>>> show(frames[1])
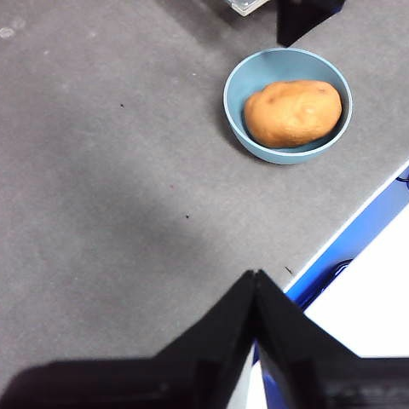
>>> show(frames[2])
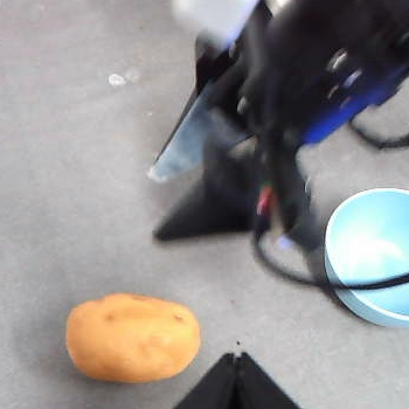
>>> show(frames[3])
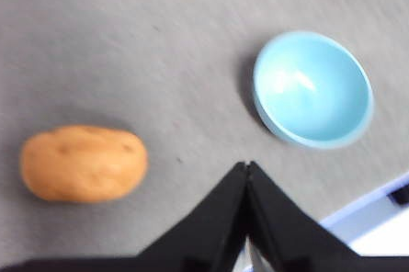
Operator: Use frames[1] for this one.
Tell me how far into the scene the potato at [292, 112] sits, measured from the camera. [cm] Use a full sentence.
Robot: From the lens, the potato at [292, 112] is about 35.1 cm away.
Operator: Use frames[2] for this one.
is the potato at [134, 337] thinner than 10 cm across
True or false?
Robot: True.
